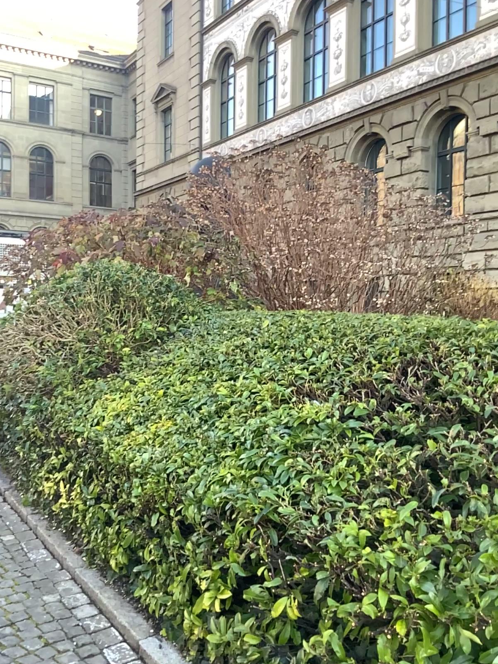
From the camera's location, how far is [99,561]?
396cm

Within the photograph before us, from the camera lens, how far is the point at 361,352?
3.76 metres

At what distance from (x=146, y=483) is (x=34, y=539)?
154 centimetres

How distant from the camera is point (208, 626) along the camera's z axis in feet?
9.31

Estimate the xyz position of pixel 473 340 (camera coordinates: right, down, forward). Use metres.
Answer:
(1.12, 0.04, 3.31)

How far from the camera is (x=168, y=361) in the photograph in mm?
4905

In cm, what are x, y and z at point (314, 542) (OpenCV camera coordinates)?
(24, 78, 247)

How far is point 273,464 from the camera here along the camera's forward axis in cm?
292

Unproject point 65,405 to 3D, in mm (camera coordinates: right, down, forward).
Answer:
(-1368, 550, 4942)

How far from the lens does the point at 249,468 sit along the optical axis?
3.02 metres

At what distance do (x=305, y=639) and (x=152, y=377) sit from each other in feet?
8.35

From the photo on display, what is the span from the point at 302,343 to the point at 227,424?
0.94 meters

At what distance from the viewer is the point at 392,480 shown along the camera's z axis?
2.55 m

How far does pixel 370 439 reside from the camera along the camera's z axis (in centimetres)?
287

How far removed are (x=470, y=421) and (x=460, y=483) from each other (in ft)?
1.25

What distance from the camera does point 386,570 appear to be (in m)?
2.10

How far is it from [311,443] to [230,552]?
1.94 feet
